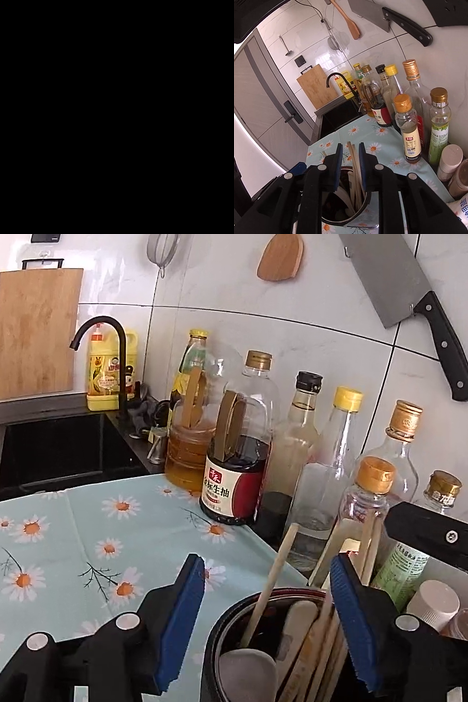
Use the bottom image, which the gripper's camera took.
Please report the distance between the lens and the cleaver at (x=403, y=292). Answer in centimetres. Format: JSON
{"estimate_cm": 29.1}

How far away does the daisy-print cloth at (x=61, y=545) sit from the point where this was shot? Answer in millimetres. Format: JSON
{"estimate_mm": 388}

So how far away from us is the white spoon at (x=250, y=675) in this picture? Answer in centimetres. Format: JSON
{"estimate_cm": 14.3}

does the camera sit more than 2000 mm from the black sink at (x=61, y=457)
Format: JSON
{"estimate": false}

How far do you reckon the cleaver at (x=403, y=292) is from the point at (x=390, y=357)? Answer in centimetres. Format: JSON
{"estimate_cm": 8.4}

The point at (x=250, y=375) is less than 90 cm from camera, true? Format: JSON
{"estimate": true}

